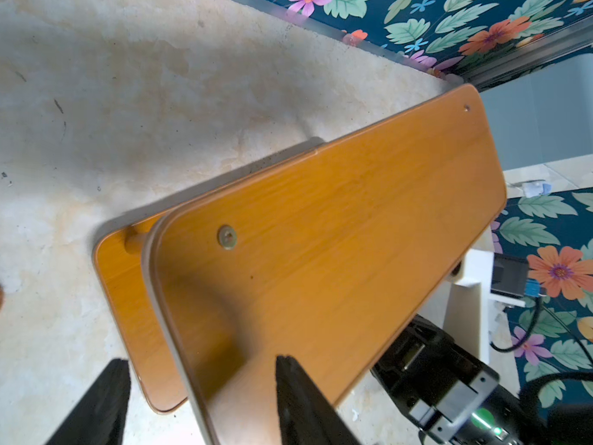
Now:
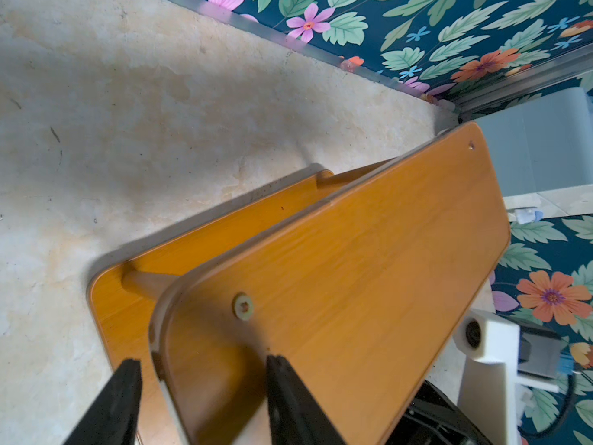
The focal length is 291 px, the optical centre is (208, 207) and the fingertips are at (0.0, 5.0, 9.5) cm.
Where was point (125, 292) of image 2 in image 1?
[128, 254]
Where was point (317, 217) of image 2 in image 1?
[301, 164]
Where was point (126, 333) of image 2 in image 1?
[129, 293]
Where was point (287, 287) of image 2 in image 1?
[270, 224]
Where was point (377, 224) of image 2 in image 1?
[363, 175]
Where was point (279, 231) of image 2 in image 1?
[262, 174]
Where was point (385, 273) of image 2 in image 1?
[370, 221]
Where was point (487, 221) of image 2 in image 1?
[481, 181]
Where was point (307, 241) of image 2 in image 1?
[291, 185]
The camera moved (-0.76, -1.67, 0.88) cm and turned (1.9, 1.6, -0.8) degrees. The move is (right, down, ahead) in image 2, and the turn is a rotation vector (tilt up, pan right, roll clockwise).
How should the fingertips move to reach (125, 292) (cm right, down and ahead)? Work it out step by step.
In image 1: (128, 254)
Lens distortion: small, but non-square pixels can throw off triangulation
Estimated depth ≈ 20.9 cm
Right of the camera ≈ -5.9 cm
Down from the camera ≈ 5.7 cm
Offset = (right, down, depth) - fingertips = (-5.9, 5.7, 20.9) - (0.0, 5.0, 9.5) = (-5.9, 0.7, 11.4) cm
Is that point where the fingertips would close? no
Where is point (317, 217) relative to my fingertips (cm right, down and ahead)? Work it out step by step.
In image 1: (301, 164)
Lens distortion: small, but non-square pixels can throw off triangulation
Estimated depth ≈ 11.9 cm
Right of the camera = (x - centre x) * depth / focal length = (317 - 208) * 11.9 / 291 = 4.5 cm
Down from the camera = (y - centre y) * depth / focal length = (217 - 207) * 11.9 / 291 = 0.4 cm
Offset = (right, down, depth) - fingertips = (4.5, 0.4, 11.9) - (0.0, 5.0, 9.5) = (4.5, -4.6, 2.4) cm
Is that point where the fingertips would close? no
